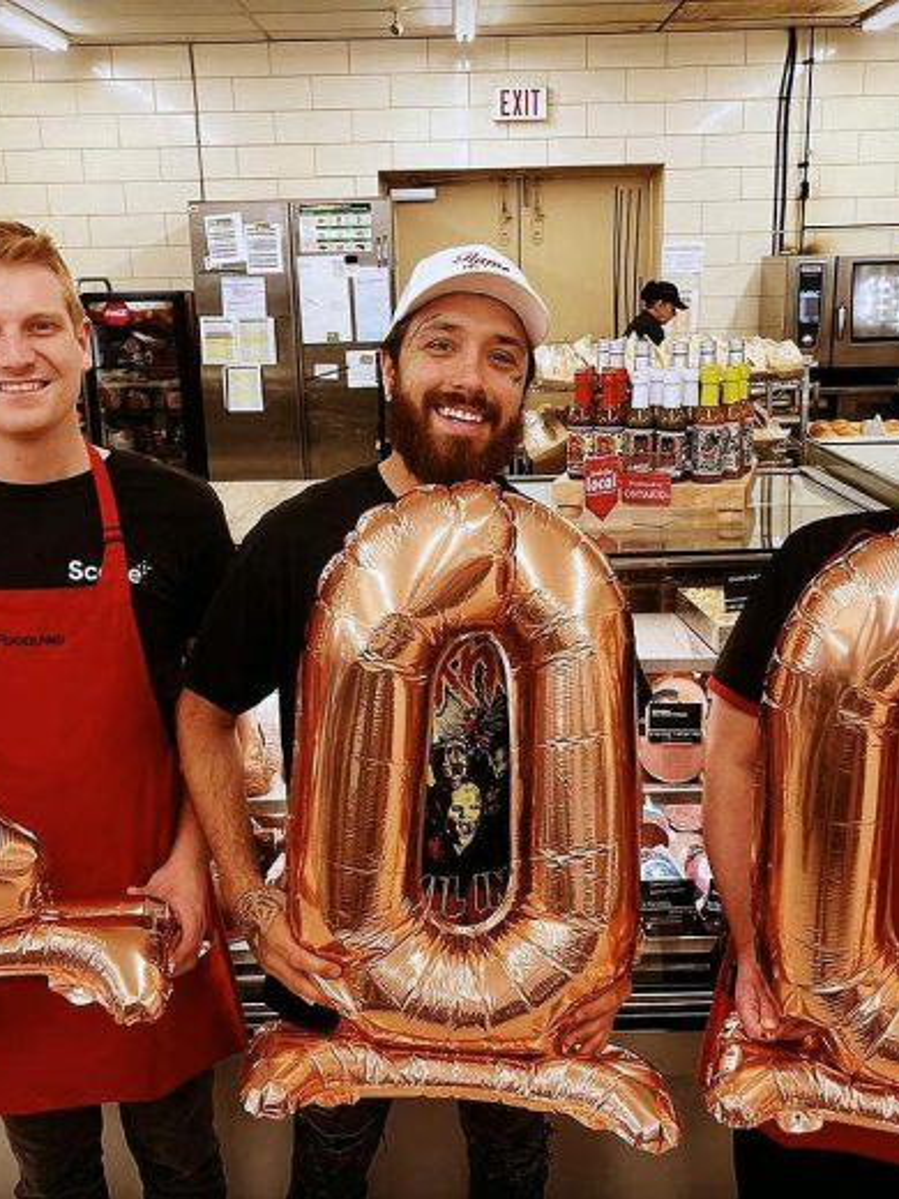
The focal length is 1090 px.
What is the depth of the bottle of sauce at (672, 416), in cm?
207.4
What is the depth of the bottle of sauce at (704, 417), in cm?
206.8
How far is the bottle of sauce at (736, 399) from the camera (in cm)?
210.5
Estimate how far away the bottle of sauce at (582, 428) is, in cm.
207.0
